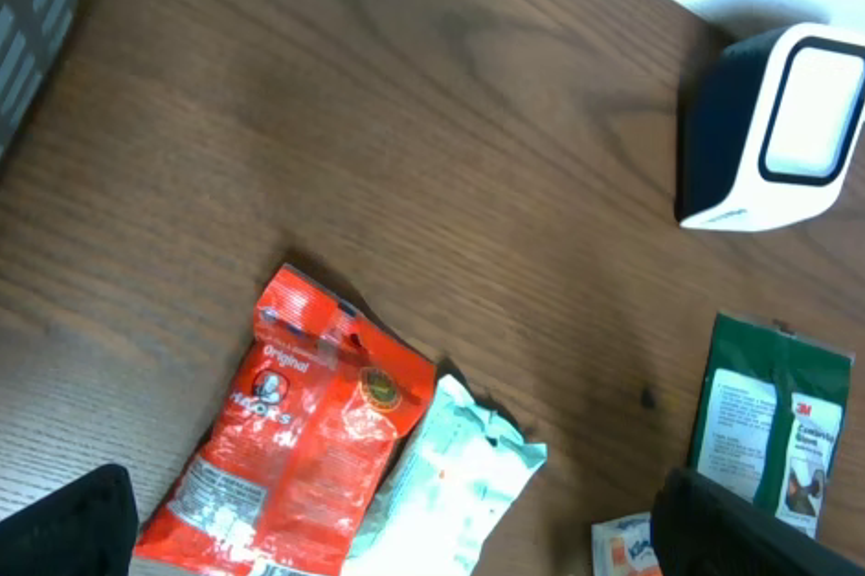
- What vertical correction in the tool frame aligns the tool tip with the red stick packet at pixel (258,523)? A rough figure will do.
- down 164 millimeters
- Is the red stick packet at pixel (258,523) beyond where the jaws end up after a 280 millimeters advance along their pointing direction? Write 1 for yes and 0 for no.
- 0
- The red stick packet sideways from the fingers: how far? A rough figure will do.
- left 65 millimeters
